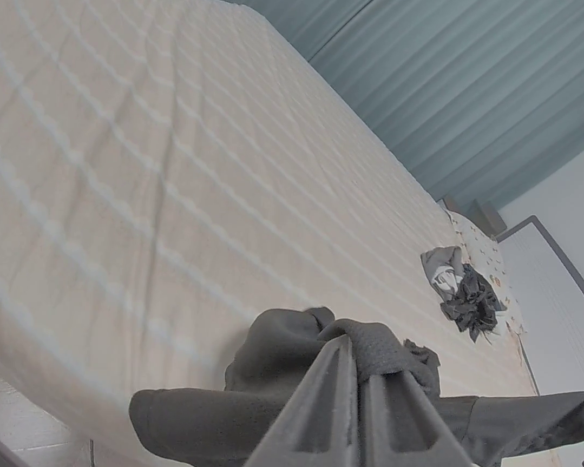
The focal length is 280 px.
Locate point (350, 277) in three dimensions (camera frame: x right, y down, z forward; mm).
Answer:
(109, 85, 523)

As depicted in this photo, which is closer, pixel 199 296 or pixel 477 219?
pixel 199 296

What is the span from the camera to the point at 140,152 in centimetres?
34.9

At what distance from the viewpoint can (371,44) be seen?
1369 millimetres

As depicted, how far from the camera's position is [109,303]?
0.246m

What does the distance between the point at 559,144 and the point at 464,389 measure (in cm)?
189.0

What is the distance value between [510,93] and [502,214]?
87.9 centimetres

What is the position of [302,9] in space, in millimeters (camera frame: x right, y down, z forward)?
(3, -1306, 1354)

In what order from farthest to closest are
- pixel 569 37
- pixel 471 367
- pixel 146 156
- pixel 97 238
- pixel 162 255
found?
1. pixel 569 37
2. pixel 471 367
3. pixel 146 156
4. pixel 162 255
5. pixel 97 238

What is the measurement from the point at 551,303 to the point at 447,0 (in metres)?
1.762

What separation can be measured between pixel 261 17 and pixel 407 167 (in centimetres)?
129.0

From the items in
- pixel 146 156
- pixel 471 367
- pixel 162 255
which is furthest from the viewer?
pixel 471 367

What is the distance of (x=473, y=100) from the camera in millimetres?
1364

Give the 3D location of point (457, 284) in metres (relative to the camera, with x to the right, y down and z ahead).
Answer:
(0.481, 0.166, 0.740)

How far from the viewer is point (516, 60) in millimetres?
1128

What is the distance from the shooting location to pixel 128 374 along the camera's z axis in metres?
0.226

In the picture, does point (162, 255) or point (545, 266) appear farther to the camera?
point (545, 266)

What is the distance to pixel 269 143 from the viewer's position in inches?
22.98

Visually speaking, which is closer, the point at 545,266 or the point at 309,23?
the point at 545,266

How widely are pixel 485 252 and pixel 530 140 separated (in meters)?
0.935

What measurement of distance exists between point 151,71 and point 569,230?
77.82 inches

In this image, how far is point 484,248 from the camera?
1297mm

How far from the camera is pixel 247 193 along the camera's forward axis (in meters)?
0.457
